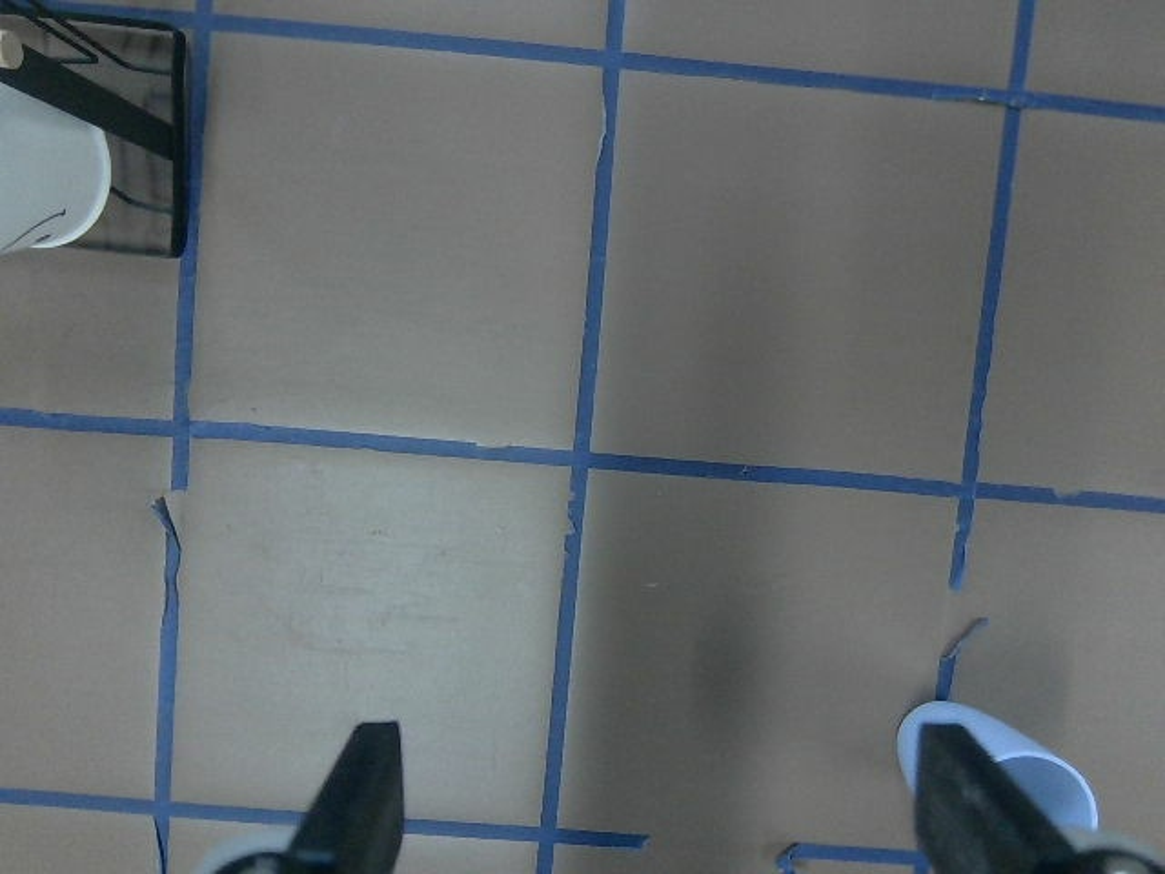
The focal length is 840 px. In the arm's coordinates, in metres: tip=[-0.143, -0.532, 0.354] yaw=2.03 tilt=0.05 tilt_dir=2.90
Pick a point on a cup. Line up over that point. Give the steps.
Cup: at (1053, 783)
Spot straight below the gripper: (589, 495)
Gap right in the image ≈ 0.247 m
Gap up in the image ≈ -0.149 m
Image right, in the arm's axes = (cos(yaw), sin(yaw)) = (cos(2.03), sin(2.03)) = (-0.443, 0.896)
Image up, in the arm's axes = (-sin(yaw), cos(yaw)) = (-0.896, -0.443)
Move = gap right × image right + gap up × image up = 0.247 × (-0.443, 0.896) + (-0.149) × (-0.896, -0.443) = (0.024, 0.287) m
Goal = tip + move = (-0.143, -0.532) + (0.024, 0.287) = (-0.119, -0.245) m
Length of the move = √(0.024² + 0.287²) = 0.288 m
Lined up before moving (within 0.02 m)? 0.288 ≥ 0.02, so no
